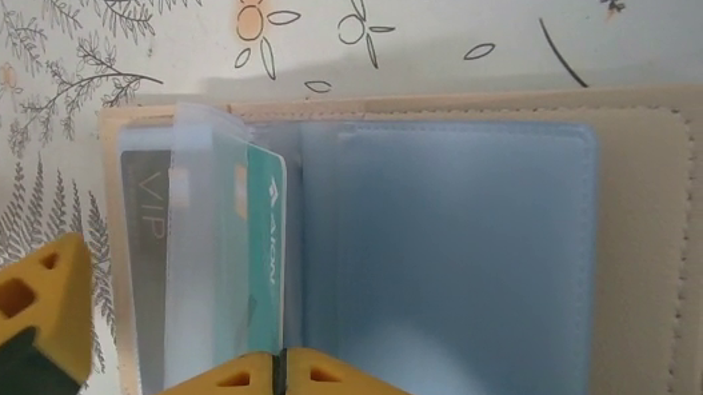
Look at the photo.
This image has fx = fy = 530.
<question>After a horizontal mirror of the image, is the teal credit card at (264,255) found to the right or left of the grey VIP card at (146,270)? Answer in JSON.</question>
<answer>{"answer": "left"}</answer>
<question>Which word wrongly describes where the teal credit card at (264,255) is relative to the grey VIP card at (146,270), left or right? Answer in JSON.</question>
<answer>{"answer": "left"}</answer>
